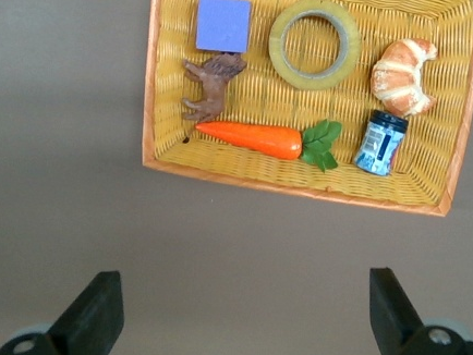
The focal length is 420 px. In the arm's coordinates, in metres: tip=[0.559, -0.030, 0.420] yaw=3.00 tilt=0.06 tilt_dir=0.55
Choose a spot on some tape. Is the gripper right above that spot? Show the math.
Tape: pixel (324, 9)
Going straight down, the gripper lands at: (277, 120)
Error right in the picture ≈ 0.059 m
Error up in the picture ≈ 0.141 m
Picture right, in the arm's axes = (cos(yaw), sin(yaw)) = (cos(3.00), sin(3.00)) = (-0.990, 0.141)
Picture up, in the arm's axes = (-sin(yaw), cos(yaw)) = (-0.141, -0.990)
Move = error right × picture right + error up × picture up = 0.059 × (-0.990, 0.141) + 0.141 × (-0.141, -0.990) = (-0.078, -0.131) m
New position = tip + move = (0.559, -0.030) + (-0.078, -0.131) = (0.481, -0.161) m
Distance to move = √((-0.078)² + (-0.131)²) = 0.152 m
Lined up (within 0.02 m)? 0.152 ≥ 0.02, so no
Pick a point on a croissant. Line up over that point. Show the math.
Croissant: pixel (397, 87)
Going straight down, the gripper lands at: (277, 120)
Error right in the picture ≈ 0.150 m
Error up in the picture ≈ 0.047 m
Picture right, in the arm's axes = (cos(yaw), sin(yaw)) = (cos(3.00), sin(3.00)) = (-0.990, 0.141)
Picture up, in the arm's axes = (-sin(yaw), cos(yaw)) = (-0.141, -0.990)
Move = error right × picture right + error up × picture up = 0.150 × (-0.990, 0.141) + 0.047 × (-0.141, -0.990) = (-0.155, -0.025) m
New position = tip + move = (0.559, -0.030) + (-0.155, -0.025) = (0.404, -0.055) m
Distance to move = √((-0.155)² + (-0.025)²) = 0.157 m
Lined up before moving (within 0.02 m)? 0.157 ≥ 0.02, so no
